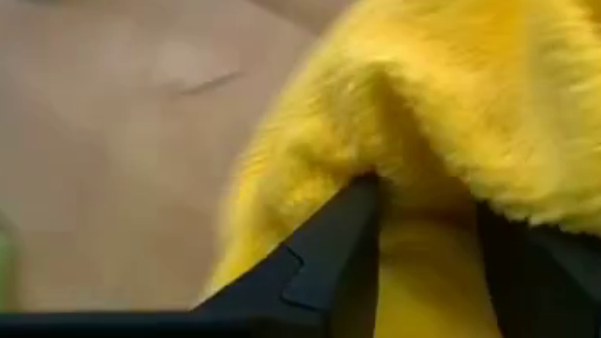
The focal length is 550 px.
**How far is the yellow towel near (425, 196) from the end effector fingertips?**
0.5 in

